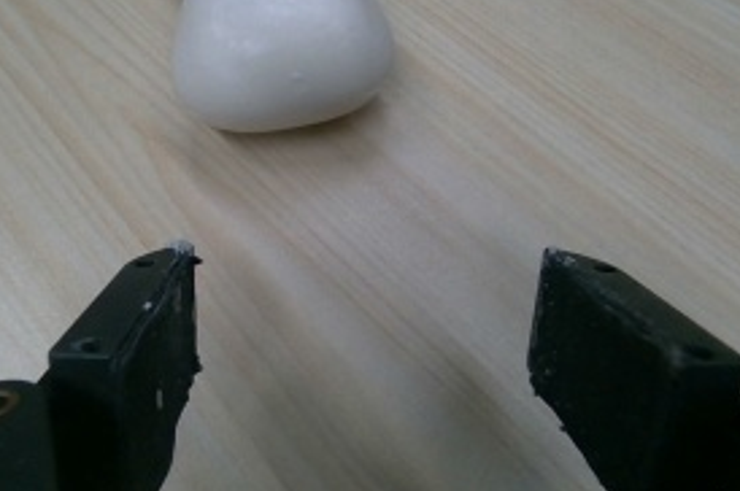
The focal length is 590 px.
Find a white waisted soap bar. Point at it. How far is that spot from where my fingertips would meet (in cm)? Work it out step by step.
Where the fingertips would meet: at (353, 276), depth ≈ 11.2 cm
White waisted soap bar: at (282, 47), depth ≈ 12.4 cm
Forward = object depth − fingertip depth = 12.4 − 11.2 = 1.2 cm
Right of the fingertips ≈ -1.4 cm
Down from the fingertips ≈ -4.8 cm
Straight-line distance = √(forward² + right² + down²) = √(1.2² + (-1.4)² + (-4.8)²) = 5.1 cm
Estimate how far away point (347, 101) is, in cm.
13.2
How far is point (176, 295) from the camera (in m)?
0.086
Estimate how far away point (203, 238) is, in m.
0.139
